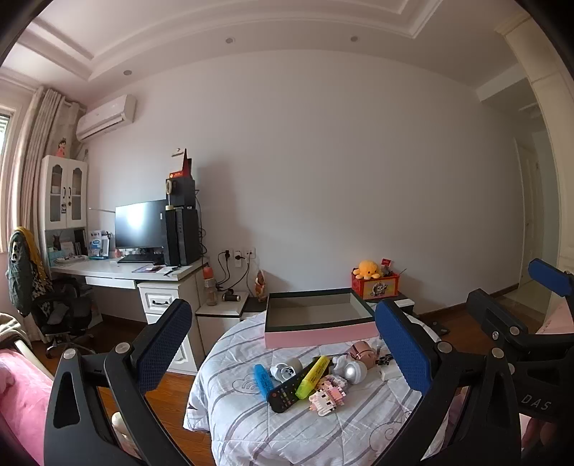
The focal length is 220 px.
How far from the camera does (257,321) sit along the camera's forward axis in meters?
0.610

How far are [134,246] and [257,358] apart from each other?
153.4cm

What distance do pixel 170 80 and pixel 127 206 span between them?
1.280 meters

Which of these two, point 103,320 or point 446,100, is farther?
point 103,320

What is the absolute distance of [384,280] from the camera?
142.5cm

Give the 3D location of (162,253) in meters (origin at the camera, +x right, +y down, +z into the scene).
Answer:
(-0.928, 0.137, 1.543)

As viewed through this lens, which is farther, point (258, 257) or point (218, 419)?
point (258, 257)

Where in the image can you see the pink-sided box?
(319, 322)

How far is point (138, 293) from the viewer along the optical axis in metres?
1.698

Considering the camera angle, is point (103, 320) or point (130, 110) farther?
point (103, 320)

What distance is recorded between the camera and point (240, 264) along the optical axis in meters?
1.621

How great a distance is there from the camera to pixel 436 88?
4.972ft

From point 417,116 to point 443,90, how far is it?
27.23 inches

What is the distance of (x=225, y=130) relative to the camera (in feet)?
5.182

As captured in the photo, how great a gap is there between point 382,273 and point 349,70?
1.806 meters

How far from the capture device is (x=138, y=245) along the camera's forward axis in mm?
1475

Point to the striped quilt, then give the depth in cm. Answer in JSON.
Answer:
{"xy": [251, 423], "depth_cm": 24.5}

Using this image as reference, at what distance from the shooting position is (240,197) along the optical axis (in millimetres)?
1604

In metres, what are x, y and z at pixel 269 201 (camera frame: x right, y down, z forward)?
(-0.087, -0.251, 1.604)
